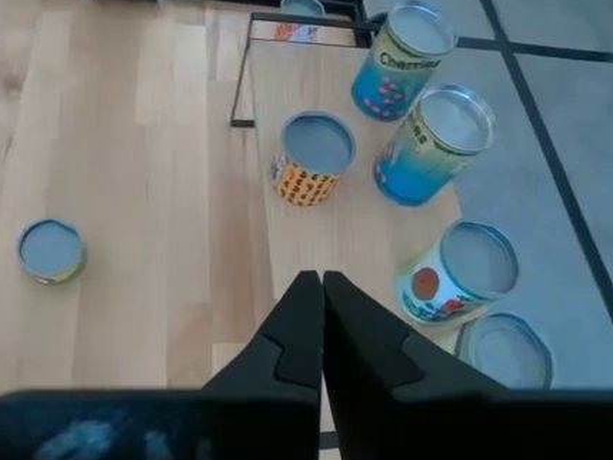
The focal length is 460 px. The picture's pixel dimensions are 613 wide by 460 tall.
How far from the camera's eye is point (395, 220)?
17.64 inches

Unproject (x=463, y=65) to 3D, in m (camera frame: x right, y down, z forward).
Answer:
(0.703, -0.744, 2.120)

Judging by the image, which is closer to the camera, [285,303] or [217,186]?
[285,303]

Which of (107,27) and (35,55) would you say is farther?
(107,27)

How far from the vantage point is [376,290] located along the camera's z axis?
16.17 inches

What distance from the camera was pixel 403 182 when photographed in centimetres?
43.1

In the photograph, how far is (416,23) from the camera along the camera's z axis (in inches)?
16.89

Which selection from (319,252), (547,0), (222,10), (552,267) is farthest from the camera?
(547,0)

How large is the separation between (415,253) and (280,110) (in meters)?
0.193

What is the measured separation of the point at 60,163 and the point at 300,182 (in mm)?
326

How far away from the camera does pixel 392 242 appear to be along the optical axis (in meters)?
0.437

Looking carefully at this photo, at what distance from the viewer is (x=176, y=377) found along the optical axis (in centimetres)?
47.1

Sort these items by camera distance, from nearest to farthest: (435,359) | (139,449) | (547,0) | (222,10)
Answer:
(139,449) < (435,359) < (222,10) < (547,0)

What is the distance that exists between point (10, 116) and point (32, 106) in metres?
0.029

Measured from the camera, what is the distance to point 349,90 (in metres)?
0.504

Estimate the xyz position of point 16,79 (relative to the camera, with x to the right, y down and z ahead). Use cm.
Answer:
(-37.8, -19.6, 56.4)

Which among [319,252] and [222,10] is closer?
[319,252]

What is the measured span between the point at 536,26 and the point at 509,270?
99.70 inches

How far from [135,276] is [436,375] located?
0.487 meters

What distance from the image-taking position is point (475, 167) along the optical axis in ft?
6.112

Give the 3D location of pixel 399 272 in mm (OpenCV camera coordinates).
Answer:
(81, 37, 418)

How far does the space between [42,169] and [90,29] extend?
24.0 centimetres

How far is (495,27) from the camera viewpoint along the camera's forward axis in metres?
2.315
